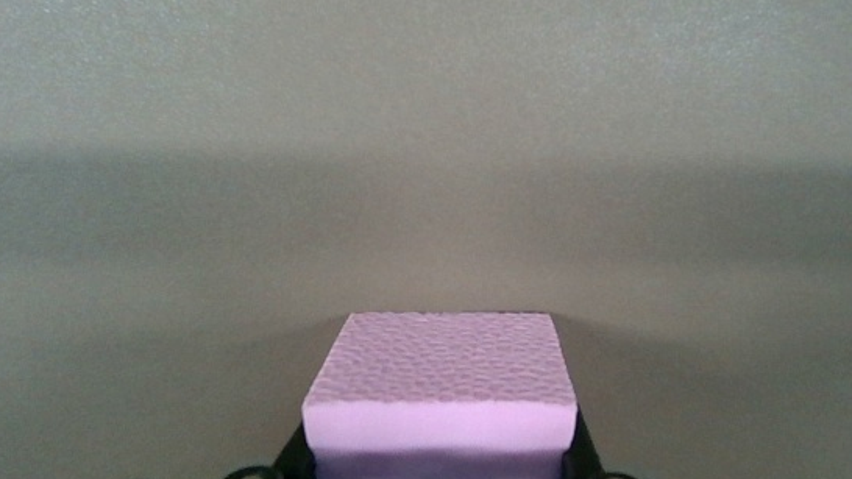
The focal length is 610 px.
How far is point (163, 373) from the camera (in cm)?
17.7
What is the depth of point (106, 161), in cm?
16.5
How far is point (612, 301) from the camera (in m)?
0.181
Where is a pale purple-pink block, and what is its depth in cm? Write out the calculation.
Location: (440, 415)
Edge pixels: (314, 450), (564, 450)
Apparent span = 564 - 314 = 250 px
True span: about 5.0 cm
Distance = focal length * true span / apparent span = 610 * 5.0 / 250 = 12.2 cm
